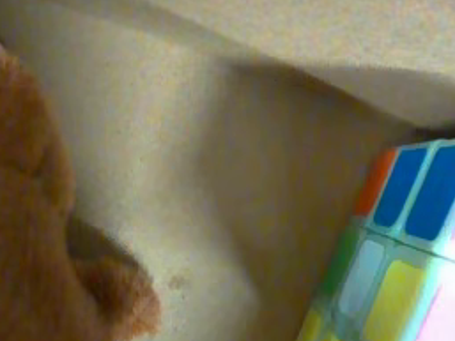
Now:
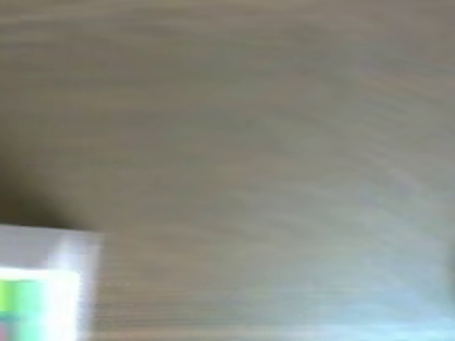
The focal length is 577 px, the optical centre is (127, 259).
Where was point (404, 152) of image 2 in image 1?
out of view
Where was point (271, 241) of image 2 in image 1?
out of view
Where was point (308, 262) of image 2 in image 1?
out of view
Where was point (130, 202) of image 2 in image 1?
out of view
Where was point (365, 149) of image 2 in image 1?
out of view
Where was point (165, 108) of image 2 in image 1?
out of view
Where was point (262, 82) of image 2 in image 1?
out of view
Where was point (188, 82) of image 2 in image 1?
out of view
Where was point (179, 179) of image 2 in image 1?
out of view
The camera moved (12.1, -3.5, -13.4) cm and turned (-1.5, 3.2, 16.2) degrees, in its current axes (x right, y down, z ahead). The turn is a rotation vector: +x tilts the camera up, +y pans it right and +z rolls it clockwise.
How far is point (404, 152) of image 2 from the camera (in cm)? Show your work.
In image 1: out of view, so can't triangulate
Estimated depth ≈ 25.9 cm
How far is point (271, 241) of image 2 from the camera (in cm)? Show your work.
In image 1: out of view, so can't triangulate
Estimated depth ≈ 26.8 cm
